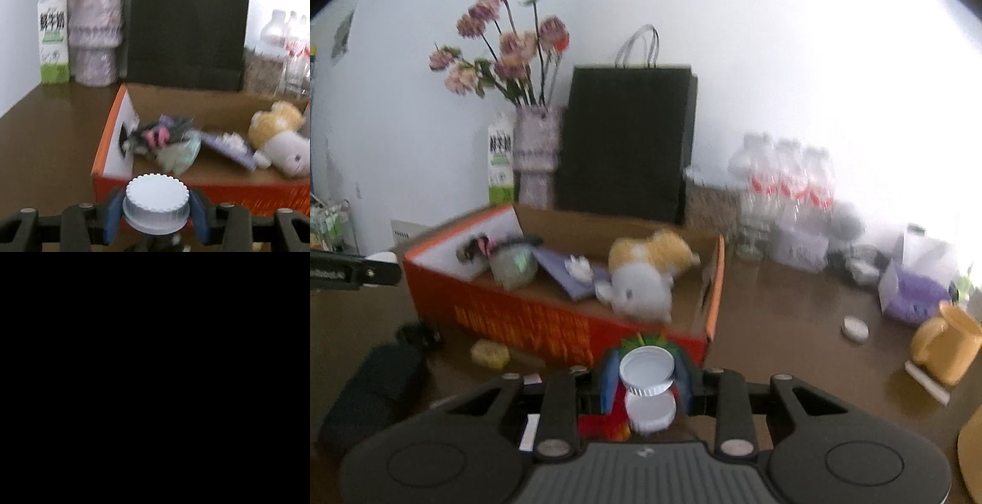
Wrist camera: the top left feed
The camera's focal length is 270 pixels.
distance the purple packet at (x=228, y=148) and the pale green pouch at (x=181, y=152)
~6.8 cm
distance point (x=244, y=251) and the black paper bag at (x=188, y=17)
~54.1 cm
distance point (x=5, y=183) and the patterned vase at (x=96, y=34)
~37.7 cm
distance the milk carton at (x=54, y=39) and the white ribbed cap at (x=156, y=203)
~56.6 cm
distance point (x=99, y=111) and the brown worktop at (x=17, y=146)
~17.5 cm
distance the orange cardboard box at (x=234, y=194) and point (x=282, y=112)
~21.6 cm
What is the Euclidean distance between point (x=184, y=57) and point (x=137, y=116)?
That's roughly 21.0 cm.
